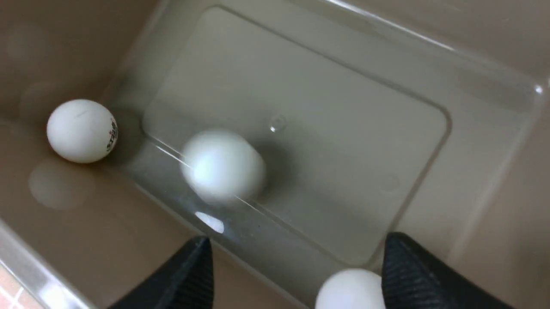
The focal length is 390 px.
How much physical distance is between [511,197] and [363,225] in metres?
0.070

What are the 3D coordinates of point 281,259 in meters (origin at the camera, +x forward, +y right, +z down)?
(0.216, -0.001, 0.054)

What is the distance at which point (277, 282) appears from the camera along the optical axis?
0.214 meters

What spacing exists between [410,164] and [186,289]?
14.5cm

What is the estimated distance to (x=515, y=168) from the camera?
0.185 m

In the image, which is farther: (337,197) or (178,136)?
(178,136)

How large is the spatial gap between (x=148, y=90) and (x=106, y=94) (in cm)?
3.0

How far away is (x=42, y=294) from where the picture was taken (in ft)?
0.462

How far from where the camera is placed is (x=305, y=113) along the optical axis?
225 mm

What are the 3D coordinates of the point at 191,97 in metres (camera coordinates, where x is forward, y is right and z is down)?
(0.250, -0.059, -0.041)

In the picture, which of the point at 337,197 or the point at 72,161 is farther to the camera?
the point at 72,161

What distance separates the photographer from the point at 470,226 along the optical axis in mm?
190

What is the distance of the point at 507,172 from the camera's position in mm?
186

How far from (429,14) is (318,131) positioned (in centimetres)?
8.6

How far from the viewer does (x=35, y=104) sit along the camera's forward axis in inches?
9.09

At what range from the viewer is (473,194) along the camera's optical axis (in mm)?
191
